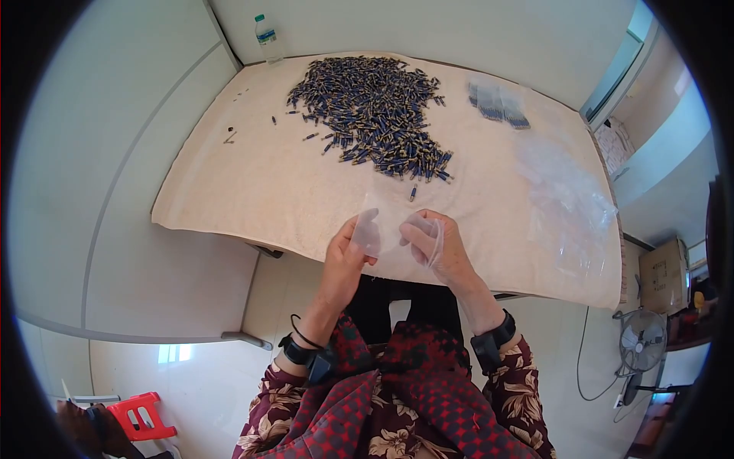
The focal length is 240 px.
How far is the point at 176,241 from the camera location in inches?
27.59

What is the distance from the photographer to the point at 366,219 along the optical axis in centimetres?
31.3

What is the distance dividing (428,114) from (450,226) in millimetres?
347

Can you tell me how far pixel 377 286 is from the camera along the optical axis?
0.666 metres

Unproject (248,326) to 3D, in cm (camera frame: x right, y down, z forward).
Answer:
(-64.1, 50.0, 108.8)

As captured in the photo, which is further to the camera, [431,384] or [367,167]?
[367,167]

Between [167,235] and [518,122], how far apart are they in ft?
4.032

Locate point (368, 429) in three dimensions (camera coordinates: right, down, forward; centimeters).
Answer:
(0.2, 21.6, 19.3)

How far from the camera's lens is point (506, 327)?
28.7 centimetres

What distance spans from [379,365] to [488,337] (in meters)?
0.226

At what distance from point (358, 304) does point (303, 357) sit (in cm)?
35.3

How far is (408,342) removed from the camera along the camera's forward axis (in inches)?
18.38

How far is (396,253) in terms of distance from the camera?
38.9 centimetres

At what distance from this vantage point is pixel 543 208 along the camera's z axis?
396 millimetres

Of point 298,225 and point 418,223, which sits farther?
point 298,225

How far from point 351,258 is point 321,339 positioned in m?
0.157

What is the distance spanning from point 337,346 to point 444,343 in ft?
0.830

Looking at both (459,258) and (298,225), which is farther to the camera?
(298,225)

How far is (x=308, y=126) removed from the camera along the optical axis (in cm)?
51.3

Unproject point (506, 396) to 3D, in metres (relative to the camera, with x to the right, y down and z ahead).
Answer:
(0.203, 0.237, 0.235)

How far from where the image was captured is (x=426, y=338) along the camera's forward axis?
1.565 feet
